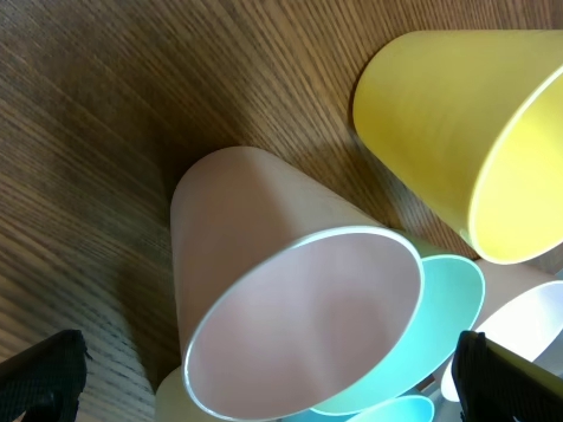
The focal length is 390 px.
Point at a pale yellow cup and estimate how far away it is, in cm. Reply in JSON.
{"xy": [500, 114], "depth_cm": 10.0}
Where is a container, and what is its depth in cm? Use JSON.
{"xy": [298, 277], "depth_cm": 16.6}
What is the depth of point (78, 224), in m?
0.157
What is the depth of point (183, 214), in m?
0.135
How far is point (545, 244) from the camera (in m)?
0.140
